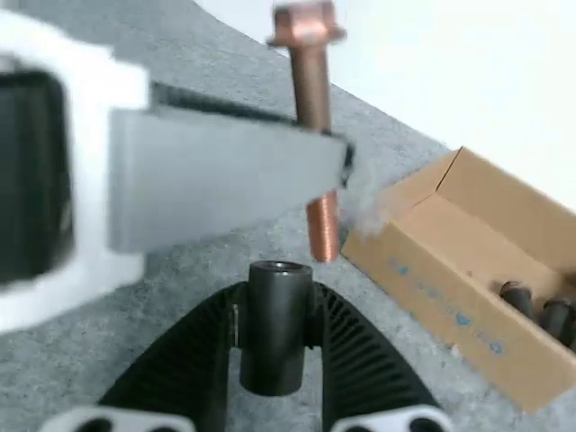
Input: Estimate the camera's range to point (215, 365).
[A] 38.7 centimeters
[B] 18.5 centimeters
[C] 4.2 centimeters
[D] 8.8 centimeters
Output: [D] 8.8 centimeters
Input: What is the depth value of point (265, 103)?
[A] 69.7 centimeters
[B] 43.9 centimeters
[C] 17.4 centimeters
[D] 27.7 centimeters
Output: [B] 43.9 centimeters
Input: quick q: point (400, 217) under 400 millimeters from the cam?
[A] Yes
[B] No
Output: [A] Yes
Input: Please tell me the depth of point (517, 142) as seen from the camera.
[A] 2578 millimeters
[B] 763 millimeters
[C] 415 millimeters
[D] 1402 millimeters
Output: [C] 415 millimeters
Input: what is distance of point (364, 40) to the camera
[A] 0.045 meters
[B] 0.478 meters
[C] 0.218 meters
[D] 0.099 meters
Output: [B] 0.478 meters
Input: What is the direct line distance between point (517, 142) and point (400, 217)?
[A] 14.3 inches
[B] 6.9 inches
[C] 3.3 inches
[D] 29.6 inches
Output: [B] 6.9 inches
